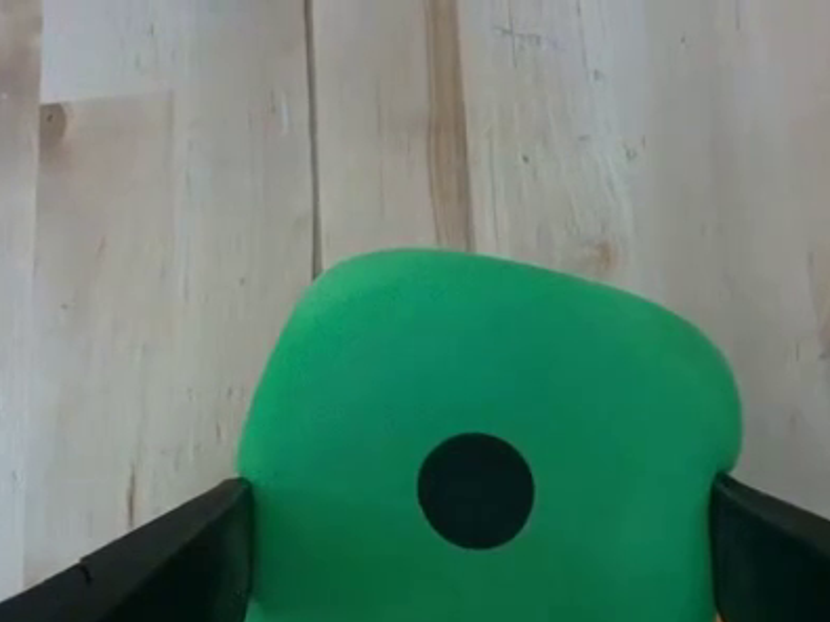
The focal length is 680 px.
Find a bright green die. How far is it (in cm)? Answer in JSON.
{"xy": [490, 440], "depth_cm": 10.0}
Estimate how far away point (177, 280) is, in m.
0.194
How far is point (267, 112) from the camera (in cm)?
19.9
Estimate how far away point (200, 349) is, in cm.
19.0
